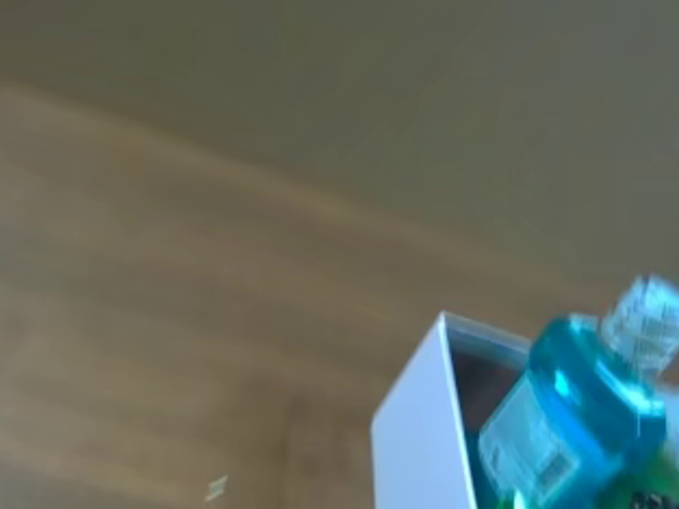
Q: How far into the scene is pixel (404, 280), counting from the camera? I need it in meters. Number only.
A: 0.599
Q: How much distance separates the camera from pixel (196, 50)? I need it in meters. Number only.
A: 0.593
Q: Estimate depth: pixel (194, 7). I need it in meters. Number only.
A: 0.574
